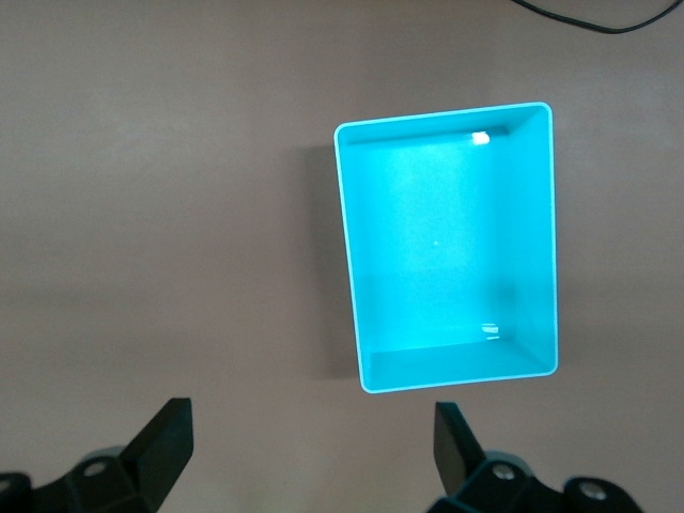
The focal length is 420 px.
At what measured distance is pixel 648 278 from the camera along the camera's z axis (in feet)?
1.909

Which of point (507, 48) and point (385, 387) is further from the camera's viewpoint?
point (507, 48)

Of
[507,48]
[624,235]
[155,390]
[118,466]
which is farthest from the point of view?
[155,390]

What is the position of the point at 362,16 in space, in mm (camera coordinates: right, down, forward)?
(23, -310, 527)

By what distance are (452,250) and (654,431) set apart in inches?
16.57

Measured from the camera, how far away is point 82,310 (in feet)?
1.936

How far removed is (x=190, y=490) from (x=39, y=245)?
0.428 meters

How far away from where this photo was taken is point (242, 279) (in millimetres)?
583

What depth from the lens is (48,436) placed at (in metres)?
0.622

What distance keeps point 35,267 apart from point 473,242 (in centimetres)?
61.8

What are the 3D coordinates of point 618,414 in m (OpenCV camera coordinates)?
(0.411, 0.234, 0.615)

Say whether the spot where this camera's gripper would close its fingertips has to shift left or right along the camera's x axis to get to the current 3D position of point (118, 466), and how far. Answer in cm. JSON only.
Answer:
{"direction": "left", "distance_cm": 5.0}

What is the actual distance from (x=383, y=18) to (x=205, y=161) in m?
0.298

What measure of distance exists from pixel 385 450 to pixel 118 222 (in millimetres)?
510

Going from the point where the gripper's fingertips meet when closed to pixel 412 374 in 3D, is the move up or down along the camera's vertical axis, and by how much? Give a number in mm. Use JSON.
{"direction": "down", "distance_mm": 83}

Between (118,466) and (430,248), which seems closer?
(118,466)

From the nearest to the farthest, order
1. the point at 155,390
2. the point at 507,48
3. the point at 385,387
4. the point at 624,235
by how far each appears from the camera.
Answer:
the point at 385,387
the point at 507,48
the point at 624,235
the point at 155,390

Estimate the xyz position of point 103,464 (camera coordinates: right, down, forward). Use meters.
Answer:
(-0.064, 0.055, 0.108)

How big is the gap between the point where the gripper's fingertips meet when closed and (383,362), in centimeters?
40.5

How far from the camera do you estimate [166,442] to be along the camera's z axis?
0.128 metres

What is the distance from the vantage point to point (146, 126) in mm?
549

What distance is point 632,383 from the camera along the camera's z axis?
607mm

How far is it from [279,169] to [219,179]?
83 mm

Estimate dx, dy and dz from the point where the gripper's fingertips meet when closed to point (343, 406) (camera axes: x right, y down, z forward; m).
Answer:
(0.009, 0.161, 0.450)

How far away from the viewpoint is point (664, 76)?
53.9 centimetres

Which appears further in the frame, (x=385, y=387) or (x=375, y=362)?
(x=375, y=362)

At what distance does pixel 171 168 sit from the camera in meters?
0.558
